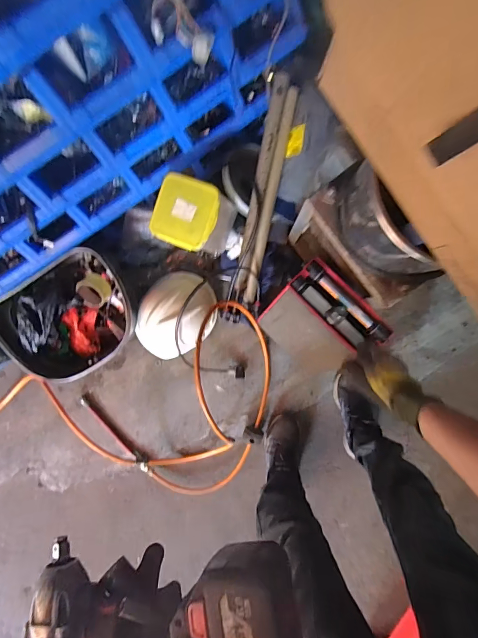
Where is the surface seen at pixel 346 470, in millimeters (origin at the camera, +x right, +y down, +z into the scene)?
(326, 461, 1153)

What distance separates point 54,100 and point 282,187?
577 millimetres

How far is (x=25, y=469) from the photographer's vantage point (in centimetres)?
120.2

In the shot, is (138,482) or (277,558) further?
(138,482)

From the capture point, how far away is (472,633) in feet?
1.595

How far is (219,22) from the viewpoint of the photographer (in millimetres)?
599

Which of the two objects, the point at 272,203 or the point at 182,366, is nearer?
the point at 272,203

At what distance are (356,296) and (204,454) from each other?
670mm

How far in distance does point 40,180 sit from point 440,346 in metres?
1.124

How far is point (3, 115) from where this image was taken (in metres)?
0.602

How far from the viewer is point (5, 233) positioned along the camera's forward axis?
798 millimetres

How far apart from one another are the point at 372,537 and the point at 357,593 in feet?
0.590

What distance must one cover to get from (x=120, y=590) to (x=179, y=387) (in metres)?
0.785

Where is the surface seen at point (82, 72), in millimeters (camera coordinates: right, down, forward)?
(-245, -386, 595)

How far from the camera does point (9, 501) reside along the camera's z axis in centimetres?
121.7

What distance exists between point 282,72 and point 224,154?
0.295 m

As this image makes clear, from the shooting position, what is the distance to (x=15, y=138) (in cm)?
63.6

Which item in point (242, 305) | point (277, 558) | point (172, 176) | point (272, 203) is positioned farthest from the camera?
point (242, 305)

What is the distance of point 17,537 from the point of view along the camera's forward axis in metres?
1.223

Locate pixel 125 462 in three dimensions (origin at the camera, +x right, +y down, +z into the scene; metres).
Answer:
(-0.351, 0.441, 1.167)

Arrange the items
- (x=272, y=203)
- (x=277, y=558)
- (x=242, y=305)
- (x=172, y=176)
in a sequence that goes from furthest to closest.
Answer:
1. (x=242, y=305)
2. (x=272, y=203)
3. (x=172, y=176)
4. (x=277, y=558)

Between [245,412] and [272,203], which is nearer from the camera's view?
[272,203]

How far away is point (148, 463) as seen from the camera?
1.155 m
